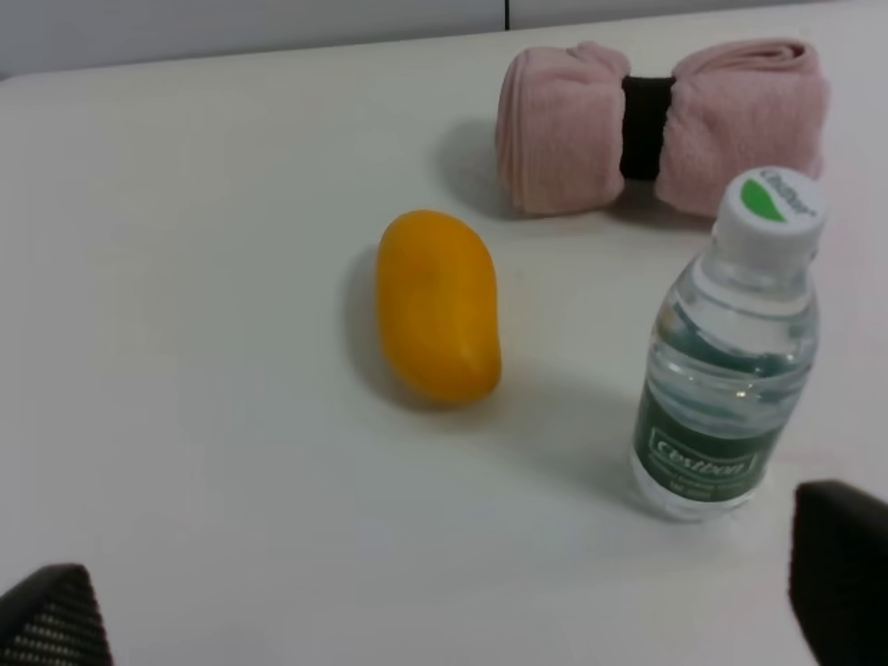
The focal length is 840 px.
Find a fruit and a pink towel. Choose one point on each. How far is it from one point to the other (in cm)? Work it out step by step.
Fruit: at (436, 278), depth ≈ 45.2 cm
Pink towel: at (751, 100), depth ≈ 46.6 cm
Difference across the image ≈ 19.8 cm
Depth difference = 46.6 - 45.2 = 1.4 cm
Total distance = sqrt(difference across the image^2 + depth difference^2) = sqrt(19.8^2 + 1.4^2) = 19.8 cm
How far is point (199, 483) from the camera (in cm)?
44.5
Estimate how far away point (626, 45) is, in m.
0.674
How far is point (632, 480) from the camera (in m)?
0.428
